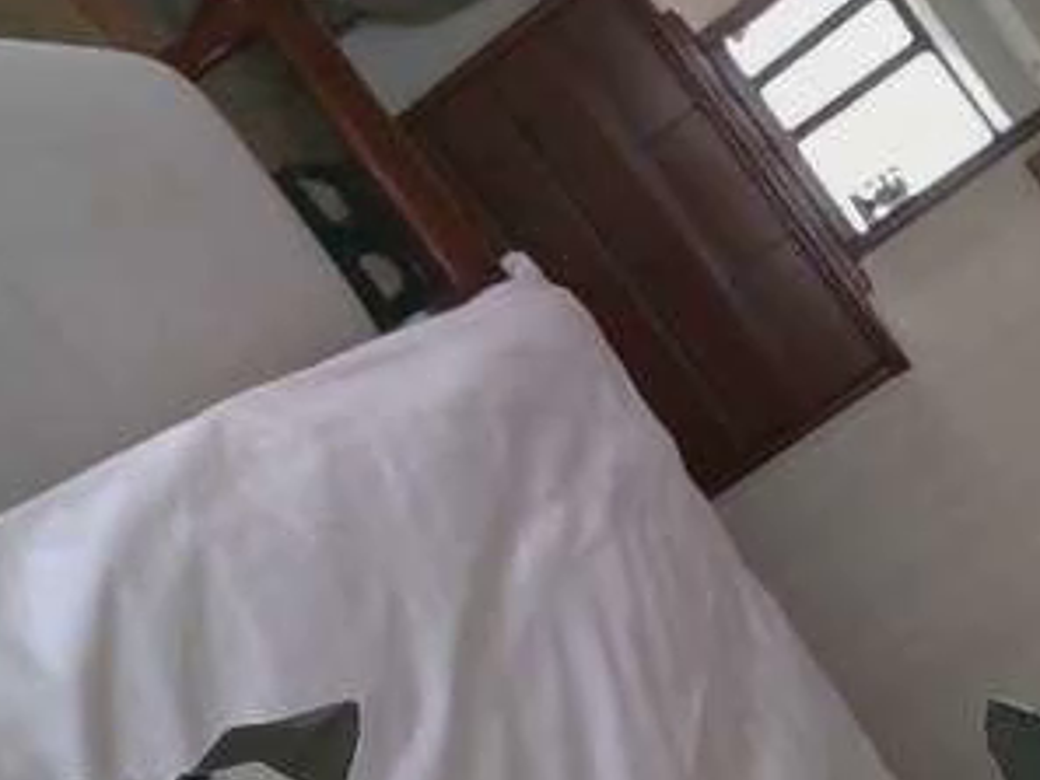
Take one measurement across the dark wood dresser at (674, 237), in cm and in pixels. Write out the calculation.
Physical size ≈ 113.5 cm
Endpoints: (507, 33), (822, 418)
Size in the image = sqrt((822 - 507)^2 + (418 - 33)^2) = 497 px
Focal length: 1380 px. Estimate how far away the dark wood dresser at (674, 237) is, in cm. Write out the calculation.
Depth = focal length * physical size / size in the image = 1380 * 113.5 / 497 = 315.2 cm
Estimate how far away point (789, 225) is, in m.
3.12
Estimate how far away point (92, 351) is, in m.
1.06
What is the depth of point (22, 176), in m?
1.12
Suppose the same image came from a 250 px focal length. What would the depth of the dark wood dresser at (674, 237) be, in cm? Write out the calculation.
Depth = focal length * physical size / size in the image = 250 * 113.5 / 497 = 57.1 cm
